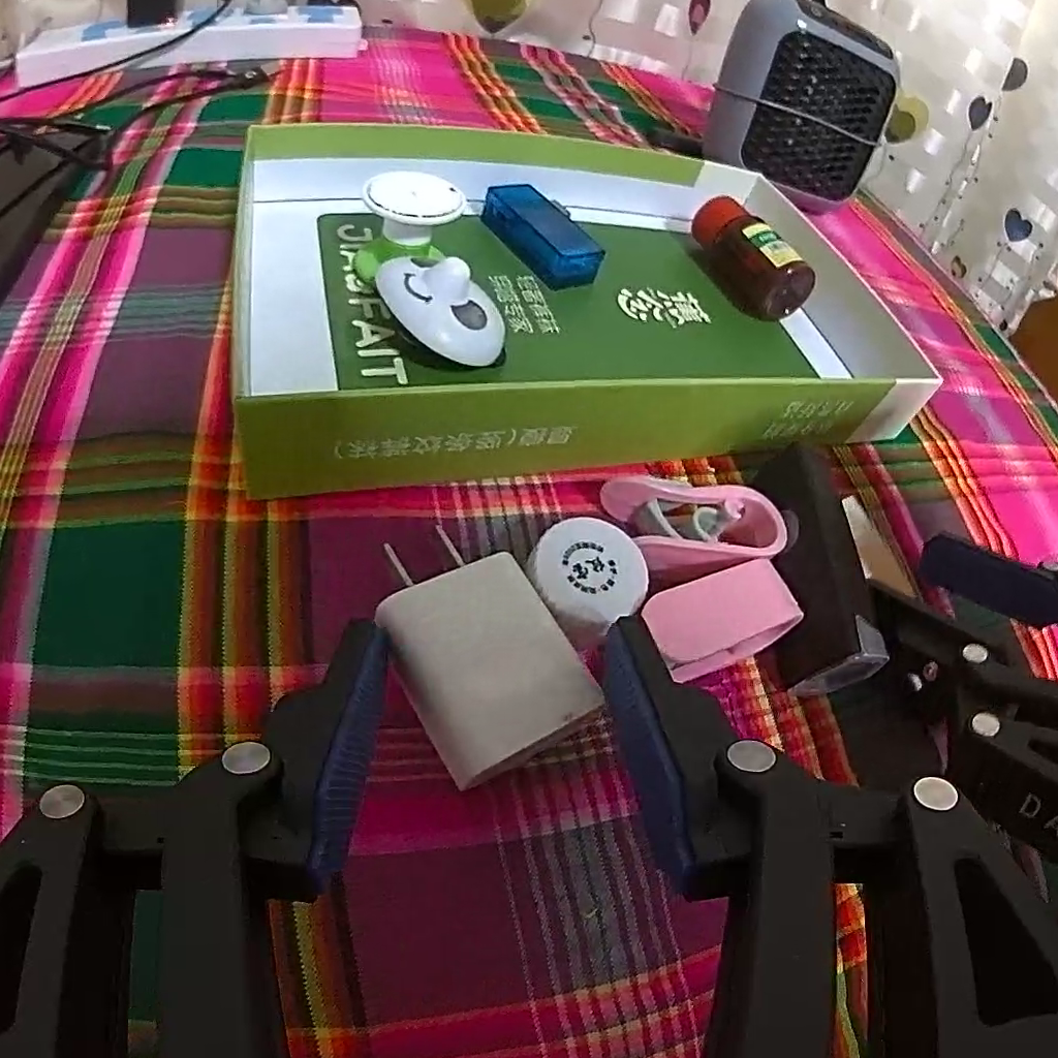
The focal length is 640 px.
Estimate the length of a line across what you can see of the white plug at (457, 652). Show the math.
Real size ~ 3.3 cm
Edge pixels: (402, 684), (544, 603)
Apparent size = sqrt((544 - 402)**2 + (684 - 603)**2) = 163 px
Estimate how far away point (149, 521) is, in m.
0.138
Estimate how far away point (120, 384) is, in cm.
16.0
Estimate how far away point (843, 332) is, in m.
0.241
